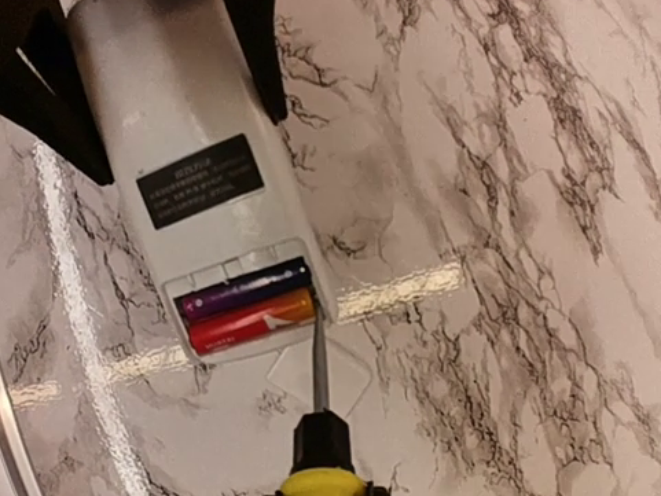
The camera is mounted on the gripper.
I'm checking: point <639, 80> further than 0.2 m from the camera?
yes
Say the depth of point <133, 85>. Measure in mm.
127 mm
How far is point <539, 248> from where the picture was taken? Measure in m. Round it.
0.29 m
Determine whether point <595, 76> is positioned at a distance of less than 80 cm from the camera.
yes
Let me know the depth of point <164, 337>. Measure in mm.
238 mm
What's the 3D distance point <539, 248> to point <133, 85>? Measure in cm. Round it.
26 cm
